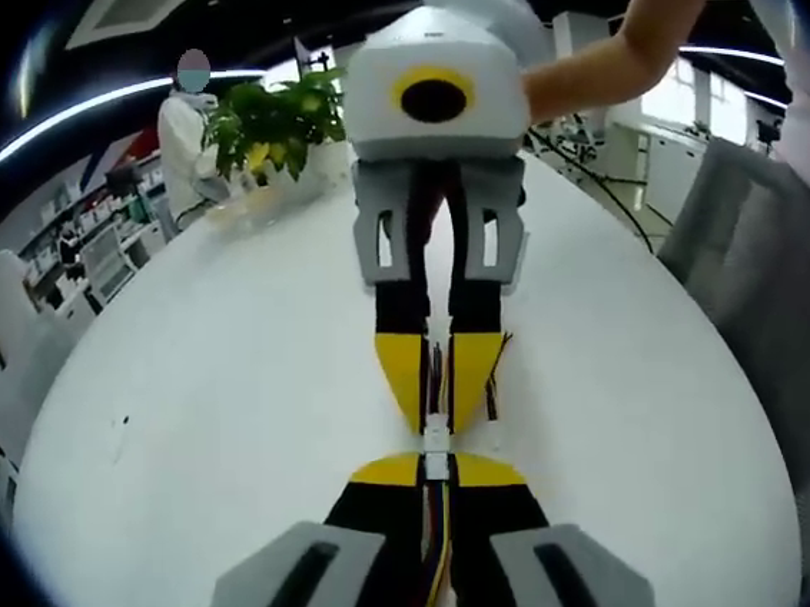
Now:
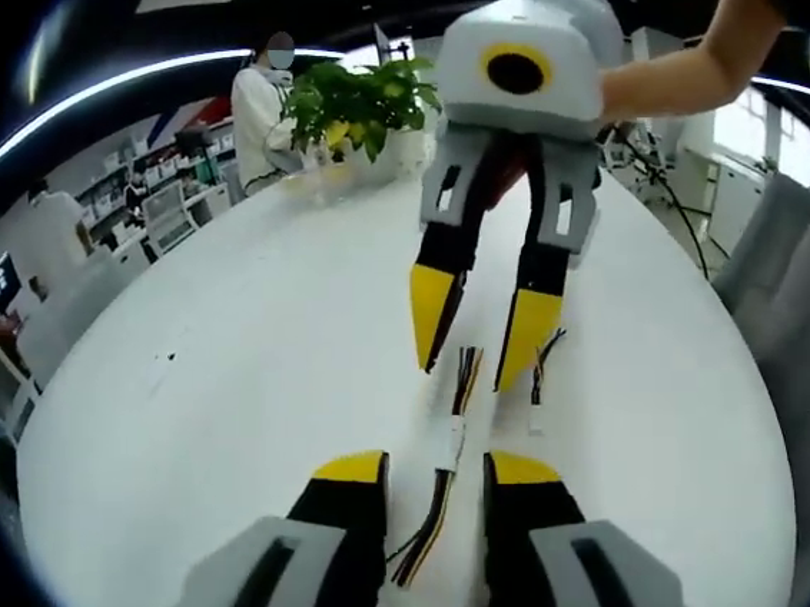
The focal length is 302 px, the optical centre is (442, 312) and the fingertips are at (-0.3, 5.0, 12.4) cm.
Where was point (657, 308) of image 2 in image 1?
[604, 292]
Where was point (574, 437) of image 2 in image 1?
[538, 442]
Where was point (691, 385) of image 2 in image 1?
[652, 366]
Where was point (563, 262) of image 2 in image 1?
[495, 293]
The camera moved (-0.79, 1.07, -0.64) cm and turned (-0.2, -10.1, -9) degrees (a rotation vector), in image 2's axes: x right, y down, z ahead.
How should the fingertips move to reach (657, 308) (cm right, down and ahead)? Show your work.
Match in image 1: (604, 292)
Lens distortion: too large to triangulate
Estimated depth ≈ 22.6 cm
Right of the camera ≈ 19.8 cm
Down from the camera ≈ -0.3 cm
From the fingertips = (right, down, depth) − fingertips = (19.8, -0.3, 22.6) − (-0.3, 5.0, 12.4) = (20.1, -5.3, 10.2) cm
Would closing now pinch that exact spot? no
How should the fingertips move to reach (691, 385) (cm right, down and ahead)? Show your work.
Match in image 1: (652, 366)
Lens distortion: too large to triangulate
Estimated depth ≈ 15.8 cm
Right of the camera ≈ 18.2 cm
Down from the camera ≈ 5.4 cm
From the fingertips = (right, down, depth) − fingertips = (18.2, 5.4, 15.8) − (-0.3, 5.0, 12.4) = (18.5, 0.4, 3.4) cm
Would closing now pinch that exact spot? no
